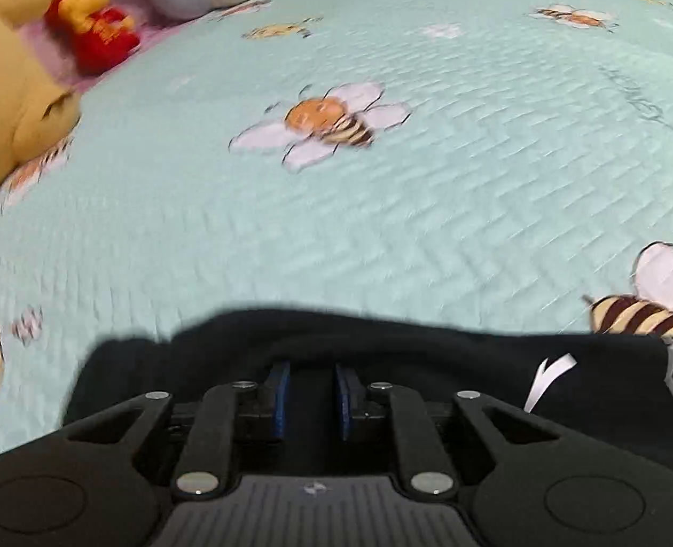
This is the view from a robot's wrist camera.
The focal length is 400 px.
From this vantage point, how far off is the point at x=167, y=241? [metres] about 0.248 metres
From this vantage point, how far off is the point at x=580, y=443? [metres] about 0.065 metres
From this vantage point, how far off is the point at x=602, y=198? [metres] about 0.206 metres
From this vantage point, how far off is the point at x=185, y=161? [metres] about 0.311 metres
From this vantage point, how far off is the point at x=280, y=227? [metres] about 0.236 metres
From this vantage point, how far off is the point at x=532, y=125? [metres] about 0.264 metres
